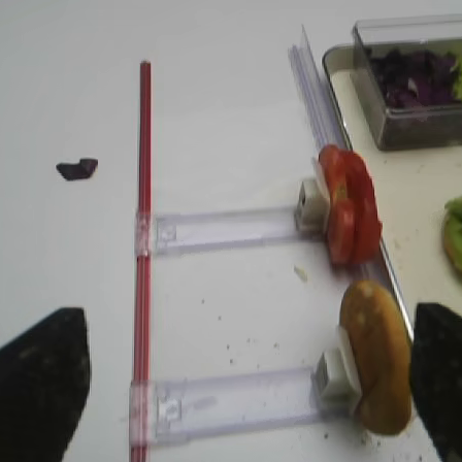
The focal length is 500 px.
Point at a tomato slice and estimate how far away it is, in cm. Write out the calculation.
Position in the image: (341, 227)
Opposite edges: (341, 199), (341, 263)
Apparent size = 263 - 199 = 64 px
Physical size: about 4.7 cm
Depth = focal length * physical size / apparent size = 500 * 4.7 / 64 = 36.7 cm
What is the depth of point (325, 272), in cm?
39.4
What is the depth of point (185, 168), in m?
0.458
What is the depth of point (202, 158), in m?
0.466
